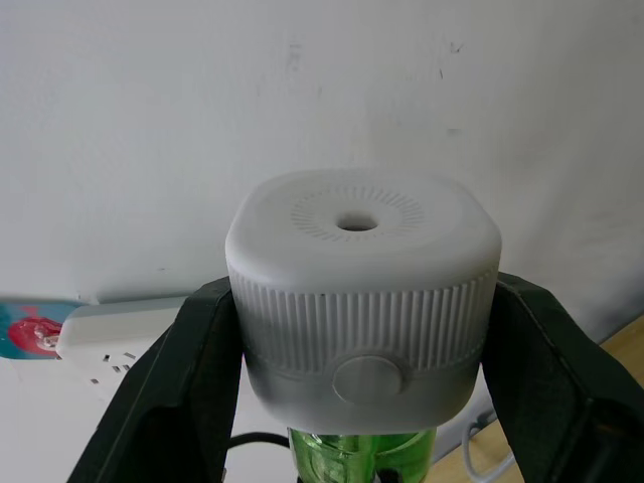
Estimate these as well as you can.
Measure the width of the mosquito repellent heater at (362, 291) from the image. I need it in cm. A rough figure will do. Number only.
5
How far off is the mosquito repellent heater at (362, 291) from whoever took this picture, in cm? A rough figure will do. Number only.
7
